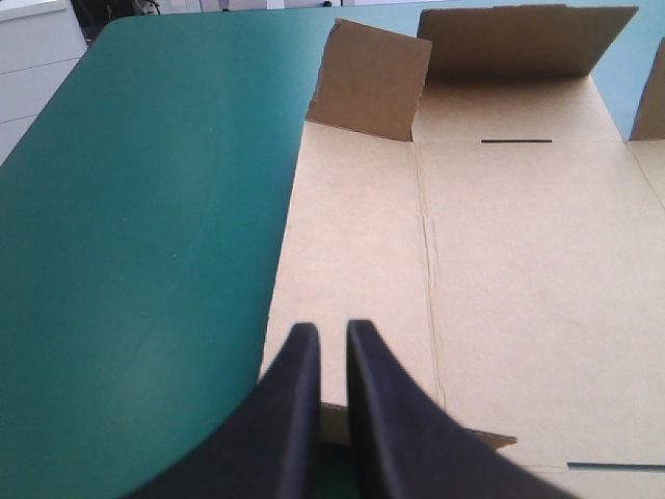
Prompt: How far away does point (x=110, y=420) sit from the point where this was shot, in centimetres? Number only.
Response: 28.0

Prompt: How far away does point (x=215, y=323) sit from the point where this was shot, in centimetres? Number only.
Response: 32.3

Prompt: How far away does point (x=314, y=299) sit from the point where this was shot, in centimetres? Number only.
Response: 32.2

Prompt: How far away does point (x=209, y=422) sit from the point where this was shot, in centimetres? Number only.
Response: 27.6

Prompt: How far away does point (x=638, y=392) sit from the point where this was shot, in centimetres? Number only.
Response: 27.6

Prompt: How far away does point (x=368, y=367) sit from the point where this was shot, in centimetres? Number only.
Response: 9.3

